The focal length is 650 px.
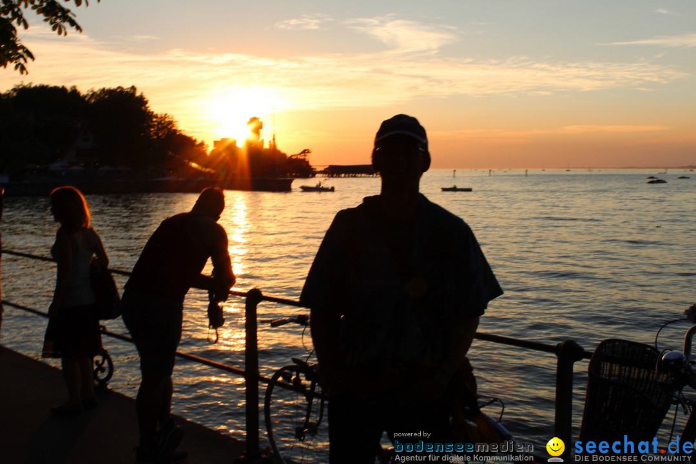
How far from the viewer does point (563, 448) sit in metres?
3.28

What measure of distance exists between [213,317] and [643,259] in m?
41.6

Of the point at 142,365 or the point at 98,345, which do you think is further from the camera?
the point at 98,345

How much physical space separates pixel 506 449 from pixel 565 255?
1679 inches

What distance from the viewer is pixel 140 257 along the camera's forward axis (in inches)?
165

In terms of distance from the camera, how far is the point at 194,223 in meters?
3.97

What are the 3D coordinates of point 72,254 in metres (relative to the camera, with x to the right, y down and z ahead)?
(-2.08, 0.17, 4.91)

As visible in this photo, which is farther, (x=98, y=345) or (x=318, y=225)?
(x=318, y=225)

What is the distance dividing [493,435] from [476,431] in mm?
100

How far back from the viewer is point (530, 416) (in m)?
12.1

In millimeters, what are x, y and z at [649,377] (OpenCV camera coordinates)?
(1374, 664, 2953)

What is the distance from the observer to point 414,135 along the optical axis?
8.12 ft

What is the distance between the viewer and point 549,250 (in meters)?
45.8

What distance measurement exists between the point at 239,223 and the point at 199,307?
5256cm

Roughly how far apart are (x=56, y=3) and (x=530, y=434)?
9.68m

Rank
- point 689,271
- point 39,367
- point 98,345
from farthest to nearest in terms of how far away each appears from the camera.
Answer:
point 689,271 > point 39,367 > point 98,345

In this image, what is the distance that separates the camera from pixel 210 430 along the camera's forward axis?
16.1 ft

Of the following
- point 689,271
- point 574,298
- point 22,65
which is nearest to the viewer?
point 22,65

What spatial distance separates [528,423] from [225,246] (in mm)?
9215

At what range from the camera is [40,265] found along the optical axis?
105ft

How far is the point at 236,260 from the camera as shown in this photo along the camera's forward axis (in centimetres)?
4175

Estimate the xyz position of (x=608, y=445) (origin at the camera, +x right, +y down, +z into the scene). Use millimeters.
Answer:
(1198, 981, 2980)
